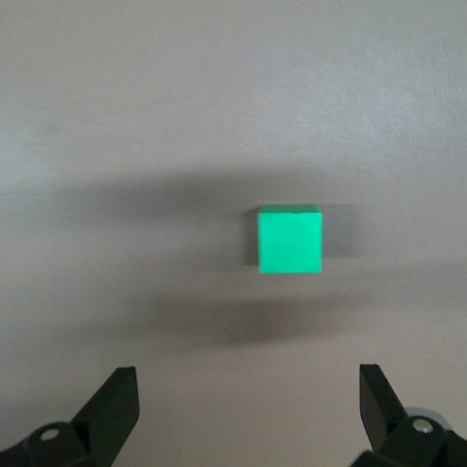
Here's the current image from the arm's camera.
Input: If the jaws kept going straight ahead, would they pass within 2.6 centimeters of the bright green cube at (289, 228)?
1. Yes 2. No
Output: 2
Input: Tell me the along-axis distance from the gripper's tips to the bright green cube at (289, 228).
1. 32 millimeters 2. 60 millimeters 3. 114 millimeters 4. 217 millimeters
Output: 2
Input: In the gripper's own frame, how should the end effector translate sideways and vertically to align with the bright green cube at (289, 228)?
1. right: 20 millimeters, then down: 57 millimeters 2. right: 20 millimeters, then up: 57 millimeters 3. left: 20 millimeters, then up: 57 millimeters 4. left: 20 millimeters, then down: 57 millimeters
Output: 2
